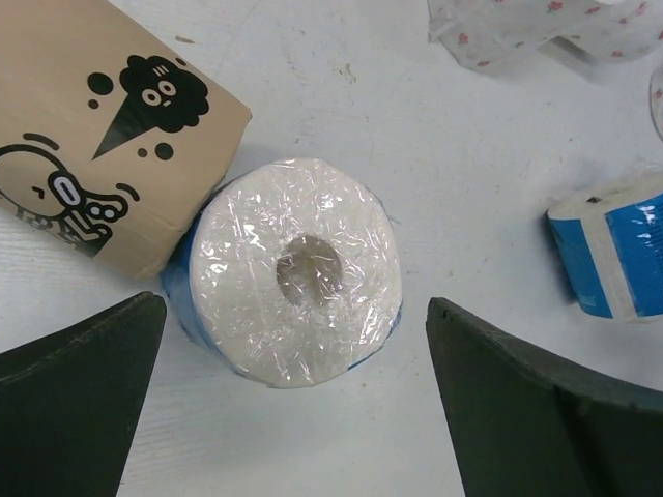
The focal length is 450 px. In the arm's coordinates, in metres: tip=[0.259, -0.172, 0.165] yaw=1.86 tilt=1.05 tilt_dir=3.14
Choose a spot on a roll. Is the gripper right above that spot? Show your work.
Roll: pixel (282, 280)
Going straight down, the gripper lands at: (241, 301)
Offset right in the image ≈ 0.020 m
Offset up in the image ≈ 0.010 m
Image right, in the arm's axes = (cos(yaw), sin(yaw)) = (cos(1.86), sin(1.86)) = (-0.285, 0.958)
Image up, in the arm's axes = (-sin(yaw), cos(yaw)) = (-0.958, -0.285)
Move = offset right * image right + offset up * image up = 0.020 * (-0.285, 0.958) + 0.010 * (-0.958, -0.285) = (-0.015, 0.016) m
Goal = tip + move = (0.259, -0.172) + (-0.015, 0.016) = (0.244, -0.156) m
Distance to move = sqrt((-0.015)^2 + 0.016^2) = 0.022 m
Lined up (within 0.02 m)? 0.022 >= 0.02, so no
